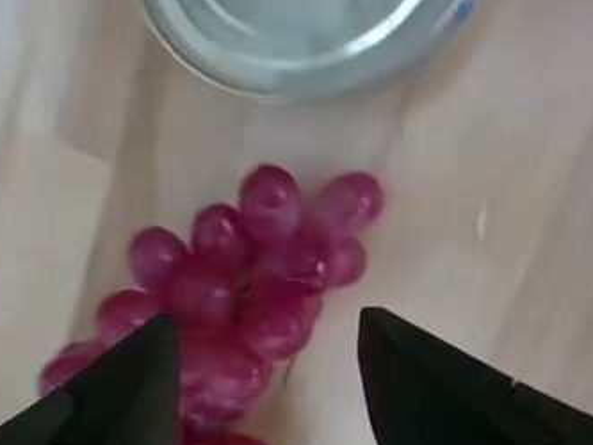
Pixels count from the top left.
Robot, how far up or down in your own frame do you need to shift to line up with the can at (294, 9)?
Answer:
0.059 metres up.
